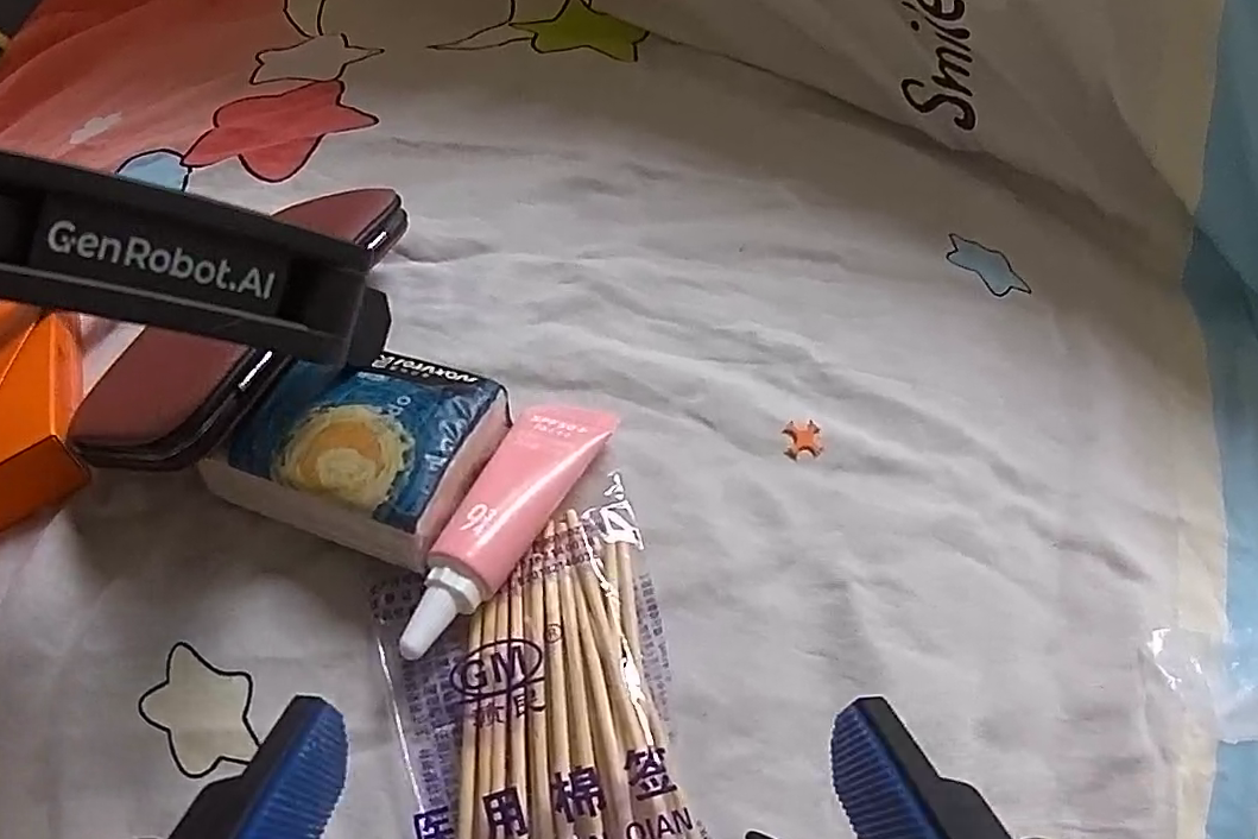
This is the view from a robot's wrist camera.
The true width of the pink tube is 0.6 inches.
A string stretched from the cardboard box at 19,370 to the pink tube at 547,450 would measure 6.1 inches.
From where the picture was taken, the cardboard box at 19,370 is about 6.2 inches away.
